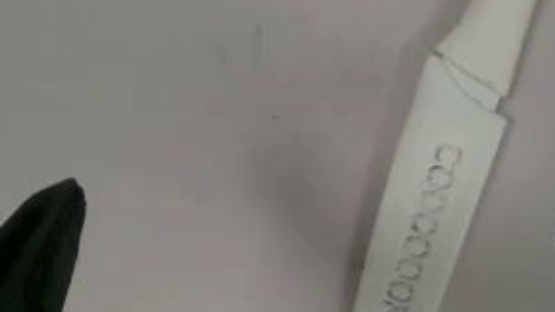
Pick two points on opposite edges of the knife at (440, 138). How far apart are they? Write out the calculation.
Physical span ≈ 2.6 cm
Edges: (406, 128), (493, 156)
Span in pixels = sqrt((493 - 406)^2 + (156 - 128)^2) = 91 px
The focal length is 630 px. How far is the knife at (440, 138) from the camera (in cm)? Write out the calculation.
Depth = focal length * physical span / span in pixels = 630 * 2.6 / 91 = 18.0 cm
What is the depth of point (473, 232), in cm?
18.6
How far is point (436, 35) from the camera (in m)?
0.178
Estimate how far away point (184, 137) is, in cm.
19.0
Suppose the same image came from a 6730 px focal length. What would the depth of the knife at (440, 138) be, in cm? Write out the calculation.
Depth = focal length * physical span / span in pixels = 6730 * 2.6 / 91 = 192.3 cm
